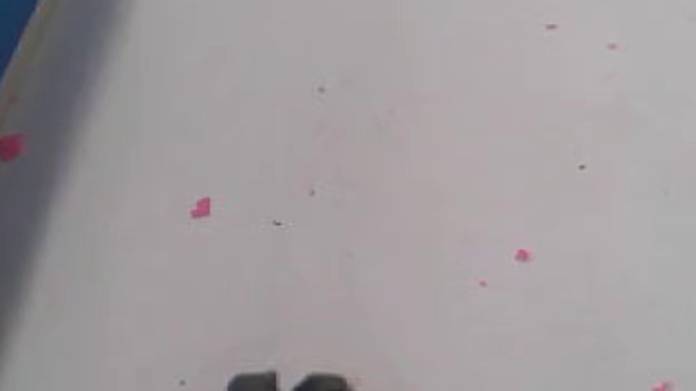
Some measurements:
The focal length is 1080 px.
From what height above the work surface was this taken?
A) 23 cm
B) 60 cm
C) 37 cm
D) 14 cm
A) 23 cm
